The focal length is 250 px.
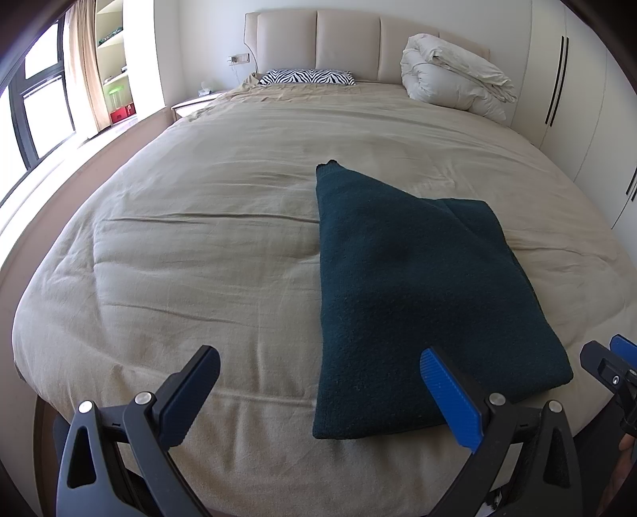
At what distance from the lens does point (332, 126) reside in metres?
0.526

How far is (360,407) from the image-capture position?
0.119m

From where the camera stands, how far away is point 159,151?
1.516 feet

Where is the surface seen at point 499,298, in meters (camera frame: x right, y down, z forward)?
(0.150, 0.021, 0.162)

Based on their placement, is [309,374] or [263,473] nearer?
[263,473]

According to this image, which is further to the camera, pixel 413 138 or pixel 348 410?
pixel 413 138

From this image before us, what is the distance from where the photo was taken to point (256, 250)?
247 mm

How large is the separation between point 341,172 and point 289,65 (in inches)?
72.58

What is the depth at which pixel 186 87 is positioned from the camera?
1.508 m

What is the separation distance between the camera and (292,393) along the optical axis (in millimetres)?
160

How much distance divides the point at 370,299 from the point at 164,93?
7.570ft

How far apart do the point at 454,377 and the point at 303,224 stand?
0.753ft

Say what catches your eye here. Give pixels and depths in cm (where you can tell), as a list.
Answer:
- bed (199, 247): 24.8 cm
- padded headboard (350, 44)
- zebra-striped pillow (307, 76): 122.1 cm
- bundled white duvet (453, 88): 88.8 cm

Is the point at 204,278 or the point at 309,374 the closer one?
the point at 309,374

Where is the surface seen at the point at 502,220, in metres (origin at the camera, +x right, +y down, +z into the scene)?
(0.303, -0.088, 0.311)

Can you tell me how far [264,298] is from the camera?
0.694 feet

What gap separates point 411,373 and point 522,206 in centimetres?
47.3

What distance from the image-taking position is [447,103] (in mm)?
987
